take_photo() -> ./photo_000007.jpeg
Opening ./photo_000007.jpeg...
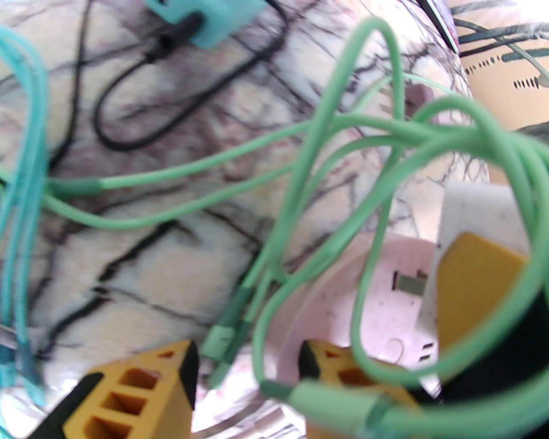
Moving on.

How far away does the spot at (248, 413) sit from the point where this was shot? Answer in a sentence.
The distance between the lens and the spot at (248, 413) is 4.5 in.
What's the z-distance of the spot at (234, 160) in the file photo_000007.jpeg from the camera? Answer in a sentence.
The estimated depth of the spot at (234, 160) in the file photo_000007.jpeg from the camera is 4.4 in.
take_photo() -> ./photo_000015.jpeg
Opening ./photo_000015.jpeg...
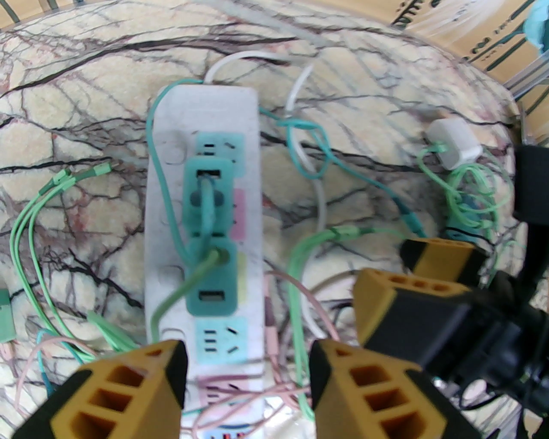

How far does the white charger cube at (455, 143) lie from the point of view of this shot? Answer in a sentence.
From the viewpoint of this photo, the white charger cube at (455, 143) is 9.4 in away.
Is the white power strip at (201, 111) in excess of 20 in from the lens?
Nope
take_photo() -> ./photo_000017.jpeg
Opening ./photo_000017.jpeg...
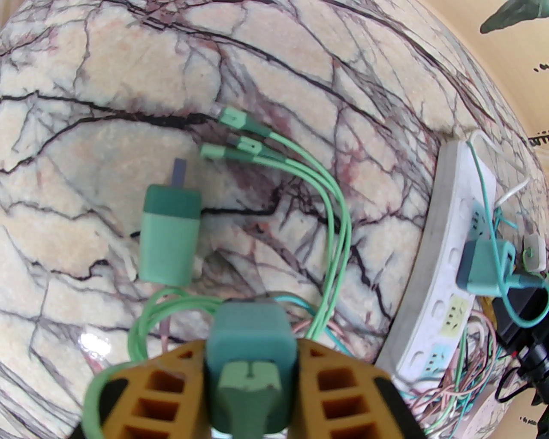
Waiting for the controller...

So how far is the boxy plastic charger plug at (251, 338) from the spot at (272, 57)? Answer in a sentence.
The boxy plastic charger plug at (251, 338) and the spot at (272, 57) sit about 7.1 in from each other.
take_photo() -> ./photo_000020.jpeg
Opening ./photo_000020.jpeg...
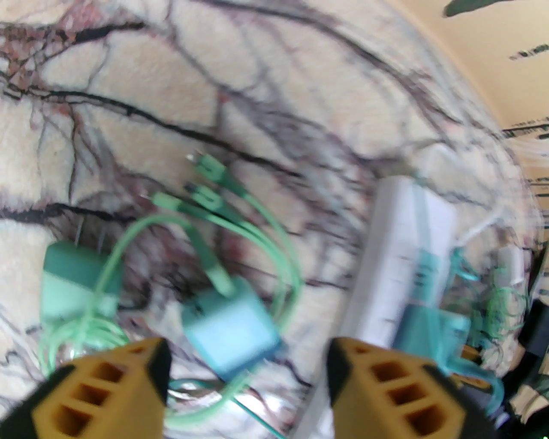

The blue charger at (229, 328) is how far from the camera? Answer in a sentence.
Seen from the camera, the blue charger at (229, 328) lies at a depth of 5.0 in.
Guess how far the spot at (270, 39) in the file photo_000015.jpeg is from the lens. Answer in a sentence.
From where the picture was taken, the spot at (270, 39) in the file photo_000015.jpeg is about 10.4 in away.
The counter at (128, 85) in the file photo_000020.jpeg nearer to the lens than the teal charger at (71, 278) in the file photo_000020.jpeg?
Nope
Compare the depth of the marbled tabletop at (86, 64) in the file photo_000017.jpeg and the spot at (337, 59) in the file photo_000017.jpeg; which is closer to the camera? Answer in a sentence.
When the marbled tabletop at (86, 64) in the file photo_000017.jpeg and the spot at (337, 59) in the file photo_000017.jpeg are compared by distance to the camera, the closer is the marbled tabletop at (86, 64) in the file photo_000017.jpeg.
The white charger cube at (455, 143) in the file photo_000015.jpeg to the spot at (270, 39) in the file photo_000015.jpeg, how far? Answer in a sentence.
As the crow flies, the white charger cube at (455, 143) in the file photo_000015.jpeg to the spot at (270, 39) in the file photo_000015.jpeg is 9.0 in.
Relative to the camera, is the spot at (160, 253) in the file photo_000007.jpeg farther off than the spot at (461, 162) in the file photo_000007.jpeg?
Nope
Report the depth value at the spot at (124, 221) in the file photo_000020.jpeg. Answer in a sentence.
From where the picture was taken, the spot at (124, 221) in the file photo_000020.jpeg is about 5.6 in away.
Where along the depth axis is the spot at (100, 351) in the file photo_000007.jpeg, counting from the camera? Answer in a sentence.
The depth of the spot at (100, 351) in the file photo_000007.jpeg is 3.3 in.
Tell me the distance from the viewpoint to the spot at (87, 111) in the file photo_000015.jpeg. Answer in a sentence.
The depth at the spot at (87, 111) in the file photo_000015.jpeg is 8.5 in.
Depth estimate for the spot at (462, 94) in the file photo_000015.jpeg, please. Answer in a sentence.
The depth at the spot at (462, 94) in the file photo_000015.jpeg is 12.5 in.
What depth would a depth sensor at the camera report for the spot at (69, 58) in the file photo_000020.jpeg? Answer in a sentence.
Along the camera's viewing axis, the spot at (69, 58) in the file photo_000020.jpeg is 5.1 in out.
